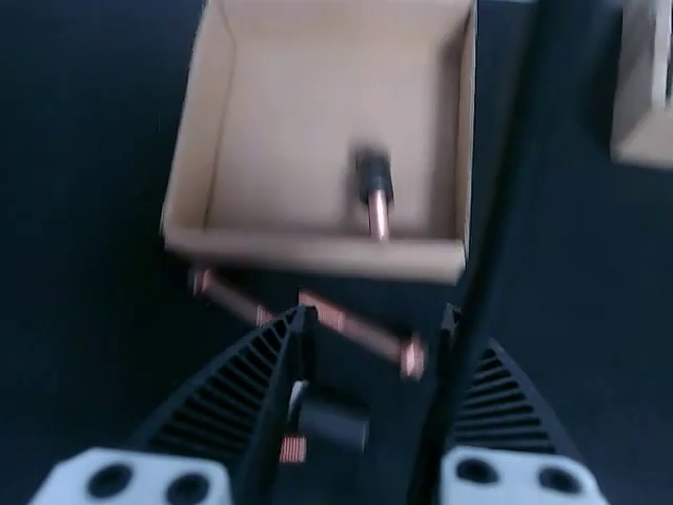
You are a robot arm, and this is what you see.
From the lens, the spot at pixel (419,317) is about 25.3 cm away.
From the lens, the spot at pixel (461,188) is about 25.6 cm away.
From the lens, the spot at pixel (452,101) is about 28.7 cm away.
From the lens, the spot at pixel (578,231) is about 25.6 cm away.
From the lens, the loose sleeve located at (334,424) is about 23.1 cm away.
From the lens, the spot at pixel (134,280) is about 27.6 cm away.
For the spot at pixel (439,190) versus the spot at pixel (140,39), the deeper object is the spot at pixel (140,39).
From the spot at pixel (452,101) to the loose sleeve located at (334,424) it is 19.4 cm.
